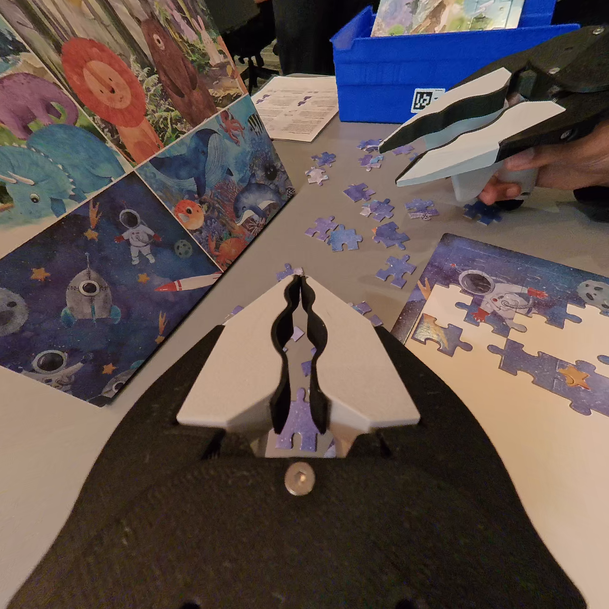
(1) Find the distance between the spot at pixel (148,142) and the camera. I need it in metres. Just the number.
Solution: 0.203
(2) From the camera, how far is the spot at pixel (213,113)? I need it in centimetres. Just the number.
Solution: 23.9
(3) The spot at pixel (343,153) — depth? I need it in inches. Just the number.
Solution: 14.9
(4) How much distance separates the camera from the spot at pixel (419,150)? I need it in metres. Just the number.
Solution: 0.360
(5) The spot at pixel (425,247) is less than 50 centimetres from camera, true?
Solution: yes
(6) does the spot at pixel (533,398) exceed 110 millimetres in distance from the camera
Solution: yes
